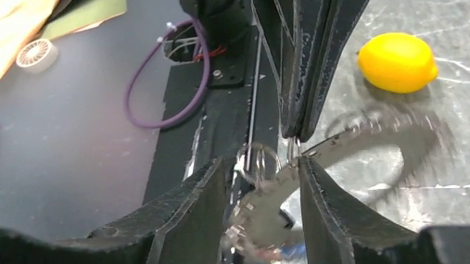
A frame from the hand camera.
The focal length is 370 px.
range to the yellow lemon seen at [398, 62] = 39.7 centimetres.
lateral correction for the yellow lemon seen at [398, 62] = 13.9 centimetres to the right.
